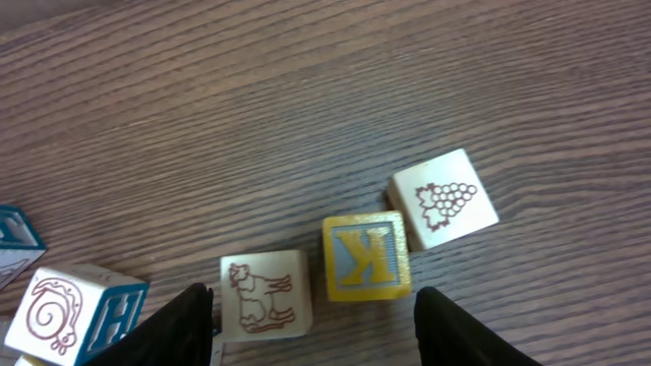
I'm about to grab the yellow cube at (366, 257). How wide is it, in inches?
approx. 1.2 in
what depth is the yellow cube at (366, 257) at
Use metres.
approx. 0.118 m
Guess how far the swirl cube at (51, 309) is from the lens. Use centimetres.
approx. 12.4 cm
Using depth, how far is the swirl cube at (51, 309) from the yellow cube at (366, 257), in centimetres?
approx. 12.1 cm
